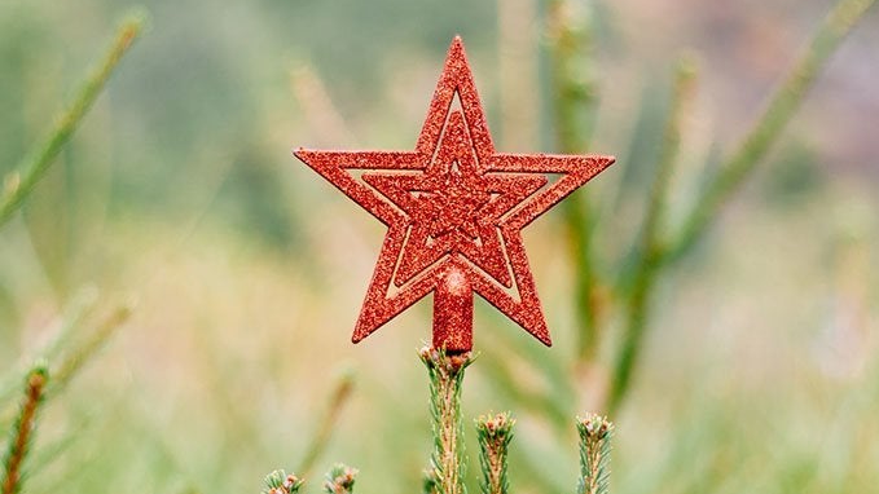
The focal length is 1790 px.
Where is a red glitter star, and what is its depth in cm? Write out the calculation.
Location: (455, 214)
Edges: (449, 351), (457, 38)
Apparent size = √((457 - 449)² + (351 - 38)²) = 313 px
True size ≈ 15.5 cm
Depth = focal length · true size / apparent size = 1790 · 15.5 / 313 = 88.6 cm
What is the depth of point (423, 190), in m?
0.882
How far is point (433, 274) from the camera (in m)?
0.880
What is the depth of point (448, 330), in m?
0.848
